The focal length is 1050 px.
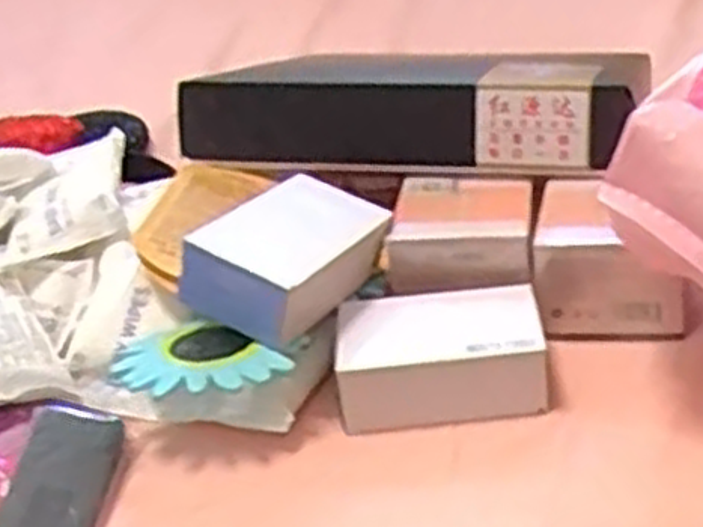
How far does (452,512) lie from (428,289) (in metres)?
0.13

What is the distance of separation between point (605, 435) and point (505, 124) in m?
0.18

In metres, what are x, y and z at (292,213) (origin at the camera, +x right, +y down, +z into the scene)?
(-0.030, -0.026, 0.551)

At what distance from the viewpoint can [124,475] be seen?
488 mm

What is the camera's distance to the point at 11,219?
0.57m

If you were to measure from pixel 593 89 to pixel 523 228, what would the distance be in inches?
3.41

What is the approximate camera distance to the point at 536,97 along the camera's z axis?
557mm

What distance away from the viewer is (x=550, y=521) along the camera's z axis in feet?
1.41

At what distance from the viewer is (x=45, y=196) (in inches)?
23.02

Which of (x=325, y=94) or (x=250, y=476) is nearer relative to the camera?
(x=250, y=476)

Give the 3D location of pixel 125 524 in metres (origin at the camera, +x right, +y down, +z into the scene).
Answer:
(-0.096, 0.111, 0.462)

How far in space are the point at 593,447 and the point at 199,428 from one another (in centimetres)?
18.4

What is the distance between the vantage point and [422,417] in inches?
19.23

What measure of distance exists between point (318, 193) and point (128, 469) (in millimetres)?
167

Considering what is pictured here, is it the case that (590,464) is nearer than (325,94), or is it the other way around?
(590,464)

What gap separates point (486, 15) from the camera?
0.92 meters

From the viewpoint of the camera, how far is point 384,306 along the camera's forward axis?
0.53 m

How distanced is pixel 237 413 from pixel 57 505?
8.9cm

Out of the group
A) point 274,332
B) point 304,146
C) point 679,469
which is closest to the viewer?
point 679,469

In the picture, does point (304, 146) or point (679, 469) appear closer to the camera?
point (679, 469)

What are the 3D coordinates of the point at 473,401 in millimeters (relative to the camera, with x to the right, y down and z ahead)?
(57, 64, 486)

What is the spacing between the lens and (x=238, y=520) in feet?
1.50

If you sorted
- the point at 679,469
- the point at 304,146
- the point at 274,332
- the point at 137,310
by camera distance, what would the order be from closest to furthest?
the point at 679,469 < the point at 274,332 < the point at 137,310 < the point at 304,146
